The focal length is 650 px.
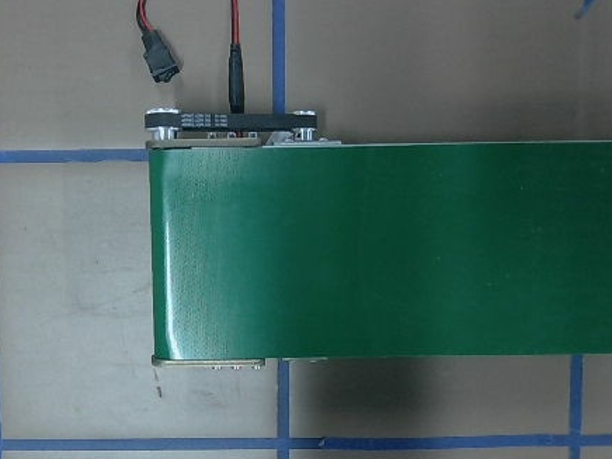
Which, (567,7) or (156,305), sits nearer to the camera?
(156,305)

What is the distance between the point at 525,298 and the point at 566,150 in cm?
10.5

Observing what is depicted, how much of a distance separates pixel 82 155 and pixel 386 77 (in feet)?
0.82

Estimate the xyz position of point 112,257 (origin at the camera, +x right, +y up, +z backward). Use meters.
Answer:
(-0.156, -0.023, -0.518)

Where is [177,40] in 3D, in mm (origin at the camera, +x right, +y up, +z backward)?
(-101, 150, -512)

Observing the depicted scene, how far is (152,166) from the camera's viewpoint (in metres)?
0.45

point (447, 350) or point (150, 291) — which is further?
point (150, 291)

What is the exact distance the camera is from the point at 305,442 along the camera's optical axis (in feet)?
1.75

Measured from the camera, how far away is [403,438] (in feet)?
1.77

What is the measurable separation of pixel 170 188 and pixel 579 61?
336mm

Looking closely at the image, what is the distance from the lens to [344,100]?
52.3cm

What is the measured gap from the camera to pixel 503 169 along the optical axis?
46.2 centimetres

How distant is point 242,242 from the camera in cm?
45.2

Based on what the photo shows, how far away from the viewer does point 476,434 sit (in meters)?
0.54

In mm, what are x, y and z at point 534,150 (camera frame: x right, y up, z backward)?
(156, 54, -462)

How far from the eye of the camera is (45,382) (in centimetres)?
51.9

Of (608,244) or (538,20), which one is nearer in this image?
(608,244)

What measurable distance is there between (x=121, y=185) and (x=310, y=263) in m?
0.17

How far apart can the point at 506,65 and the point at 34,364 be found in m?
0.45

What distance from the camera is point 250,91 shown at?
517 mm

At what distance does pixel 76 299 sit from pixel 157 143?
16.1 centimetres
